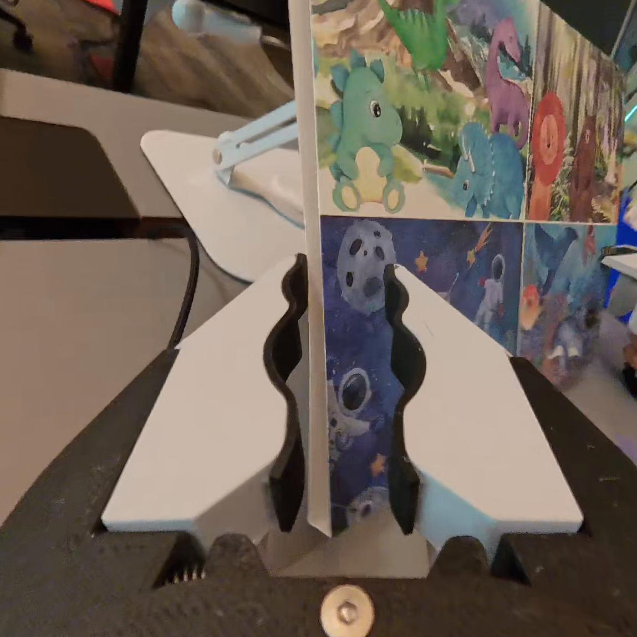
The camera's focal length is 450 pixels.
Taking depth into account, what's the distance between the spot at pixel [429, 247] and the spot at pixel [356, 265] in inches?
1.5 inches
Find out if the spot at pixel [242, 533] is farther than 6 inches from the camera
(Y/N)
N
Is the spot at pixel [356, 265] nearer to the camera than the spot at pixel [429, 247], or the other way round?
the spot at pixel [356, 265]
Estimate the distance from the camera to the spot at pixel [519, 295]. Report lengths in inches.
8.7 inches
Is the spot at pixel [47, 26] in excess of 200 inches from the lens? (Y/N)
N
